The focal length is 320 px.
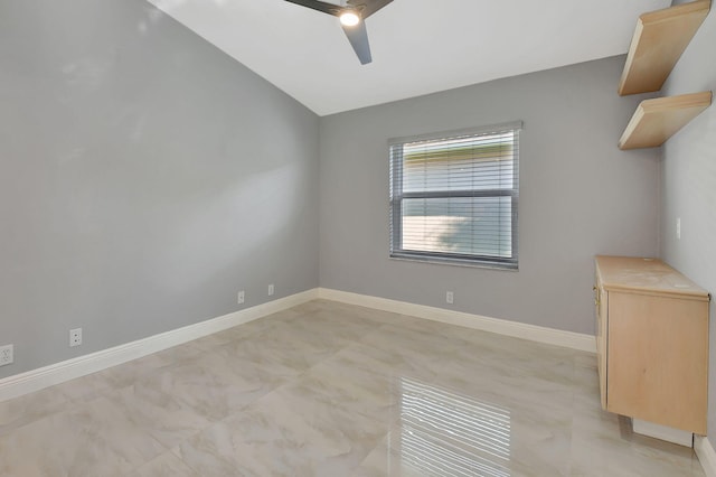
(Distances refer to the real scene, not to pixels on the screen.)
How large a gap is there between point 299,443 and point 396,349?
52.2 inches

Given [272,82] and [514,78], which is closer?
[514,78]

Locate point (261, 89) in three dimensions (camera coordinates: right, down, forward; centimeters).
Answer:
(-107, -166, 358)

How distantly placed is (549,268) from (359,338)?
1859 mm

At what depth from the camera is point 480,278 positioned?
10.7 ft

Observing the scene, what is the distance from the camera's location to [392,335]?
3137mm

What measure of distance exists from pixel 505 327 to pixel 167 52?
3.95 metres

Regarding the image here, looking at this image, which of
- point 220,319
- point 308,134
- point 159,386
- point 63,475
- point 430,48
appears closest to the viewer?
point 63,475

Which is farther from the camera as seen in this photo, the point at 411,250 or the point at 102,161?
the point at 411,250

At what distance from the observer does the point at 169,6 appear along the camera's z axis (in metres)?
2.67

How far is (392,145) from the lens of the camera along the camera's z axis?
3.79m

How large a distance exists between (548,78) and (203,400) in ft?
12.2

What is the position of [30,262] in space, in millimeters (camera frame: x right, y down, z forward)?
(-2169, 159, 2141)

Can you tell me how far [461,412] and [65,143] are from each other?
3184 mm

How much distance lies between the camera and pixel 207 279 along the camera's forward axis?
10.4 feet

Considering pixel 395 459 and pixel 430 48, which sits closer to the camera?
pixel 395 459

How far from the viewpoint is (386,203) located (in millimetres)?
3879

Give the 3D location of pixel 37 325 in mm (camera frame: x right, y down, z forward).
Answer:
(-2156, 583, 2172)

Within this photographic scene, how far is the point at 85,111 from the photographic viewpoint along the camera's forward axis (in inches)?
92.3

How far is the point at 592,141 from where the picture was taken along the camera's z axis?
271cm

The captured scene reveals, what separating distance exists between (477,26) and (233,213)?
8.98 ft

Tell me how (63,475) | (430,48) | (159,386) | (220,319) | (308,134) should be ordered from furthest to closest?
(308,134), (220,319), (430,48), (159,386), (63,475)

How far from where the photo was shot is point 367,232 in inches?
159
